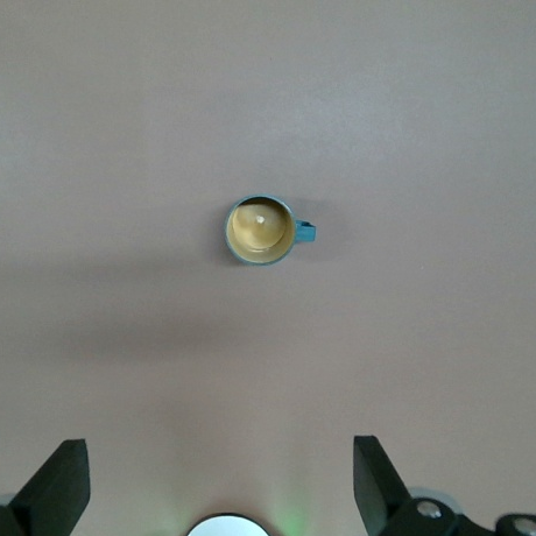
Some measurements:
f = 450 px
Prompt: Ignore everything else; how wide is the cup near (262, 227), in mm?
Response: Looks like 92 mm.

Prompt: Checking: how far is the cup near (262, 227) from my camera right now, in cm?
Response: Depth: 59.4 cm.

